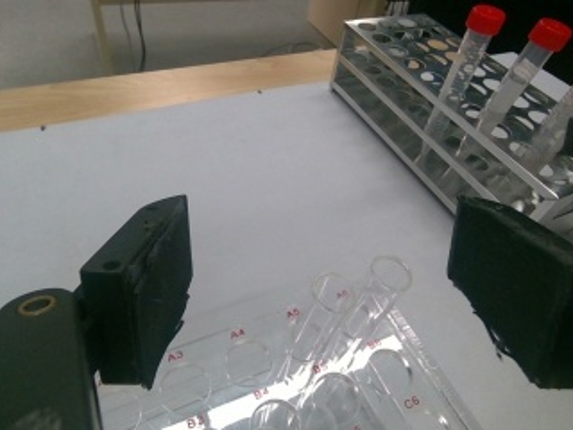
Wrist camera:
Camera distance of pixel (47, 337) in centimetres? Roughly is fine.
6 centimetres

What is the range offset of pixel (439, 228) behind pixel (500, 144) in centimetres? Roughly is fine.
4 centimetres

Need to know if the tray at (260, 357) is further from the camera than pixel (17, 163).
nope

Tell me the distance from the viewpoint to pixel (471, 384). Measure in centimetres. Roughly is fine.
22 centimetres

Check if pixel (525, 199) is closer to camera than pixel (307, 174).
yep

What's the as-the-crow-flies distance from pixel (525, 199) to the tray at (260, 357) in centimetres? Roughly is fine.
19 centimetres

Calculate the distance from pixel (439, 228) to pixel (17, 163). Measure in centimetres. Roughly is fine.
32 centimetres

